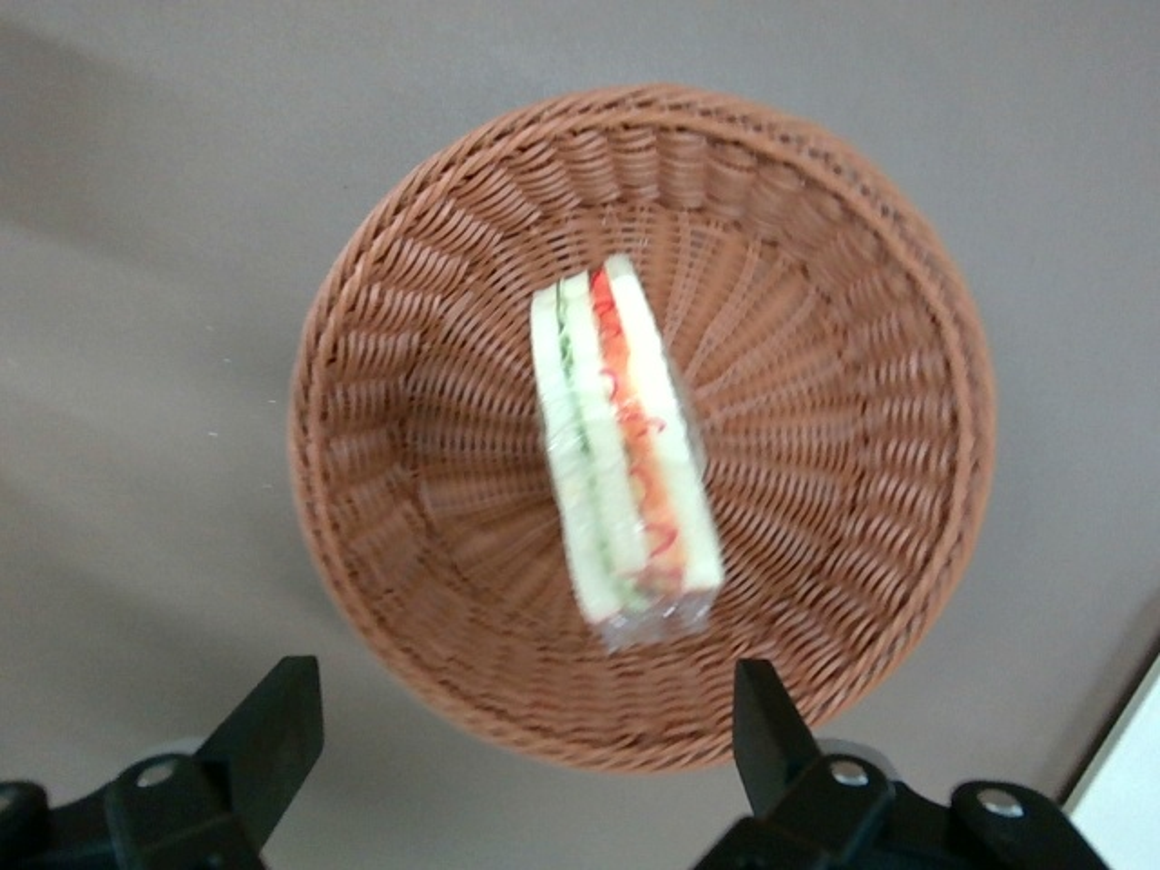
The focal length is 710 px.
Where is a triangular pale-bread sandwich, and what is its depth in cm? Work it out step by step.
Location: (622, 455)
Opposite edges: (550, 465), (694, 436)
Apparent span = √((694 - 550)² + (465 - 436)²) = 147 px
True span ≈ 5.2 cm
Depth = focal length · true span / apparent span = 710 · 5.2 / 147 = 25.1 cm
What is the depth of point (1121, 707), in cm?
36.9
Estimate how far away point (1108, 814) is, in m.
0.379
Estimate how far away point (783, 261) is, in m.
0.314
